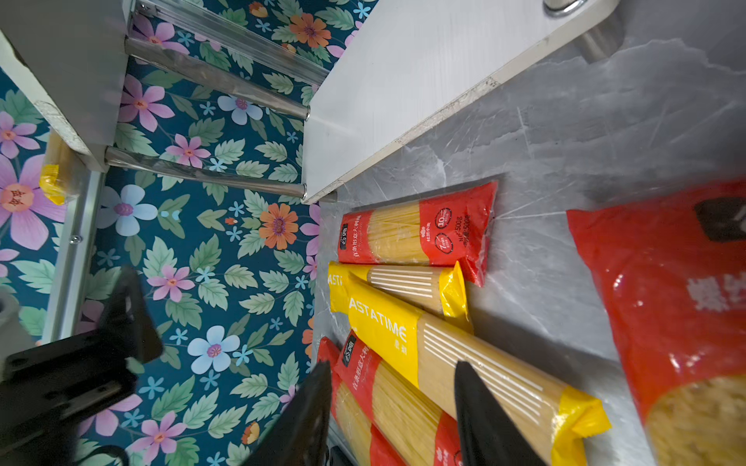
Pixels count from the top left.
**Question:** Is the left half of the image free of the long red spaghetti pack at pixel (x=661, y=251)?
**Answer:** yes

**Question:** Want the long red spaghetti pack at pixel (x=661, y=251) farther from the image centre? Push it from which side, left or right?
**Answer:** left

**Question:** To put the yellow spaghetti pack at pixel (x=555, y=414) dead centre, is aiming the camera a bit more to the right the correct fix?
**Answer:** yes

